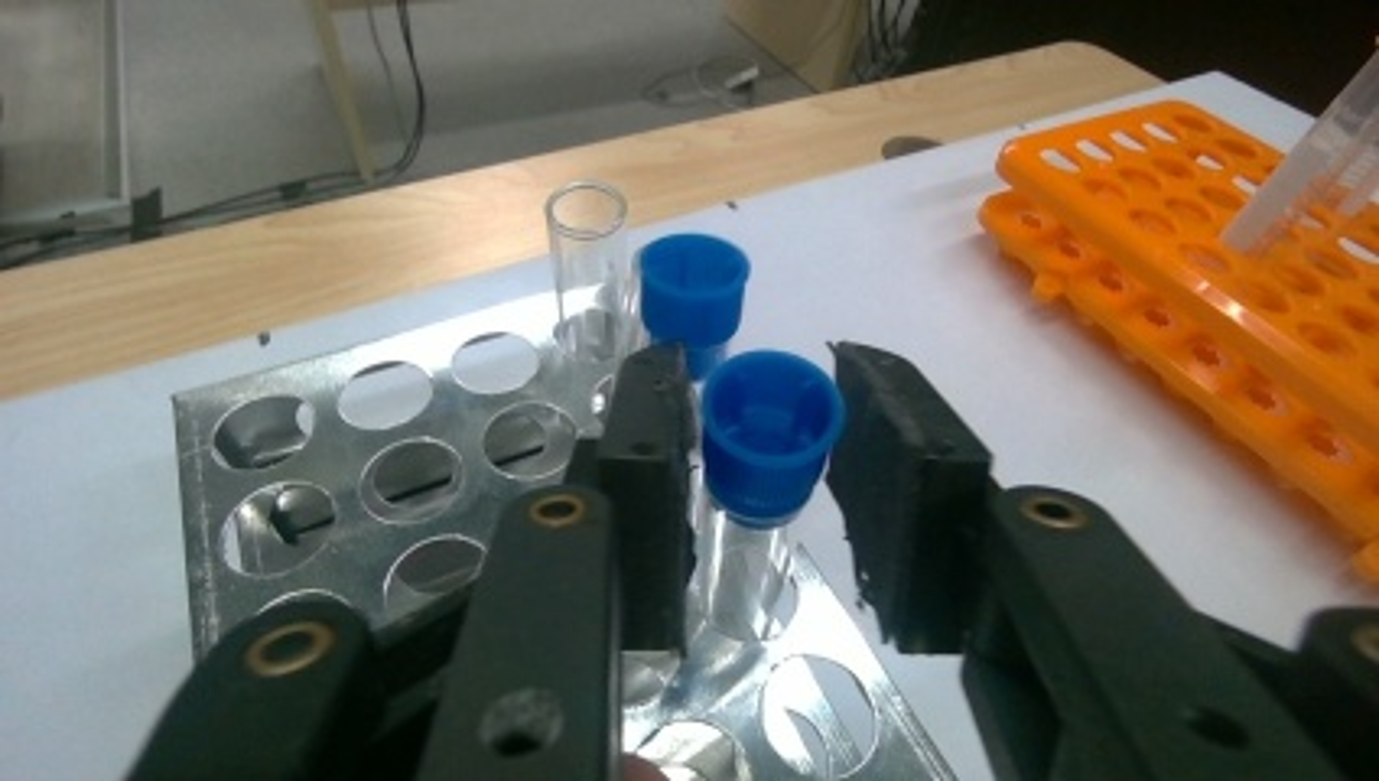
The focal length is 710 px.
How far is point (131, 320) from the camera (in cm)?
27.7
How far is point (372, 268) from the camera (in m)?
0.308
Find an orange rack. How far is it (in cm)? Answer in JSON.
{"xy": [1250, 330], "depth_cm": 22.7}
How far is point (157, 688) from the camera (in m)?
0.173
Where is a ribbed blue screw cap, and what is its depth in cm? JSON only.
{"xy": [772, 398], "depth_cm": 7.6}
